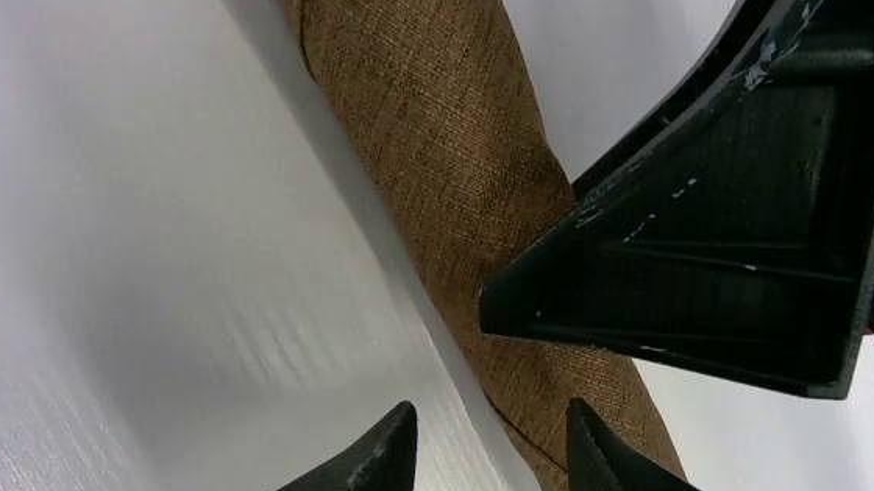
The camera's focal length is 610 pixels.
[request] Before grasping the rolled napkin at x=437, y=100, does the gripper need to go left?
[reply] Yes.
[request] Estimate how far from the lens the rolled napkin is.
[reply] 149 millimeters.
